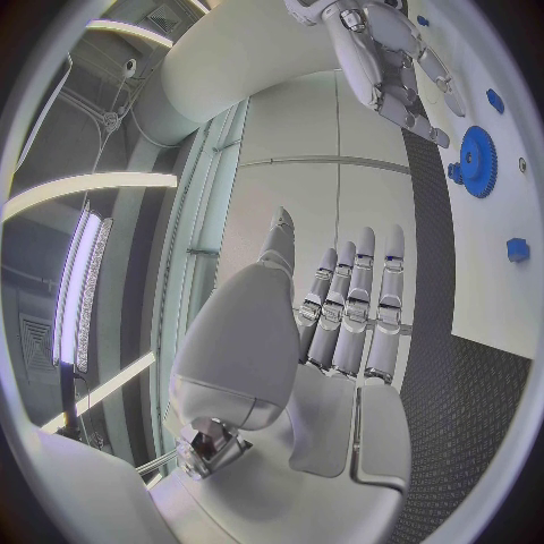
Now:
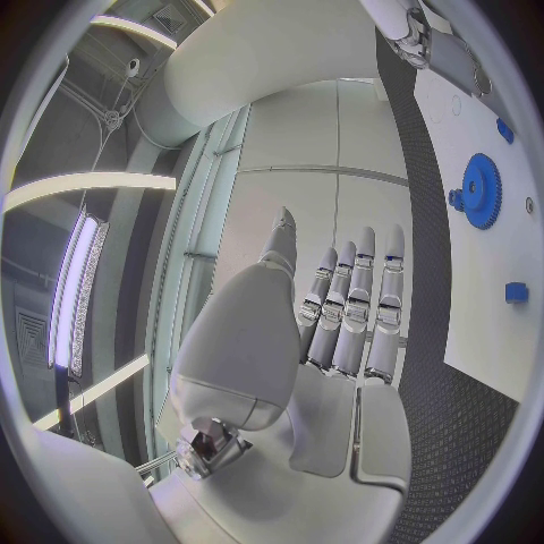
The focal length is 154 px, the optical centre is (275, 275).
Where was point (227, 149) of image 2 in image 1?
[226, 144]
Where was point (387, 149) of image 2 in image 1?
[387, 137]
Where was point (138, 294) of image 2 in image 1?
[142, 293]
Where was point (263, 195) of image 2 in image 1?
[264, 188]
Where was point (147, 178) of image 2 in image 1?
[148, 177]
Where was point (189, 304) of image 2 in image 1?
[193, 300]
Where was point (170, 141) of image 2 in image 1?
[169, 139]
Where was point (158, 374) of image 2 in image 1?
[164, 372]
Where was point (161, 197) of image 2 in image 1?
[162, 195]
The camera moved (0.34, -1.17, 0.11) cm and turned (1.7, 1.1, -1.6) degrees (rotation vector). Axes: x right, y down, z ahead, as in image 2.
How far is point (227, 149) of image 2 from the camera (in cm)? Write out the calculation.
Same point in image 1: (226, 144)
Lens distortion: too large to triangulate
Estimated depth ≈ 205.3 cm
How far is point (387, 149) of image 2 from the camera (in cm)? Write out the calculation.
Same point in image 1: (387, 137)
Lens distortion: too large to triangulate
Estimated depth ≈ 81.8 cm
